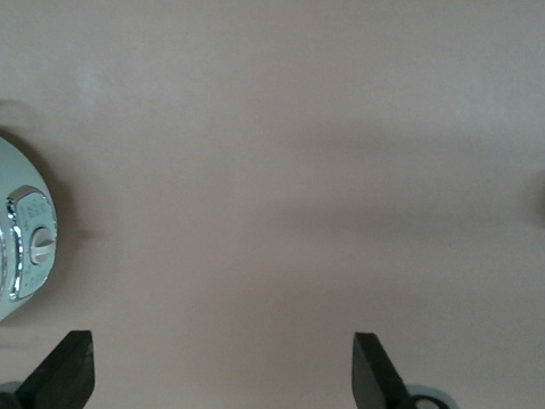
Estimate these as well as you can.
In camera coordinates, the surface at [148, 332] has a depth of 23 inches.
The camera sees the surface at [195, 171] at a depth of 21 inches.
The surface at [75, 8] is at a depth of 19 inches.
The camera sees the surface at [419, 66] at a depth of 21 inches.
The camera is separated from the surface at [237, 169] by 21 inches.
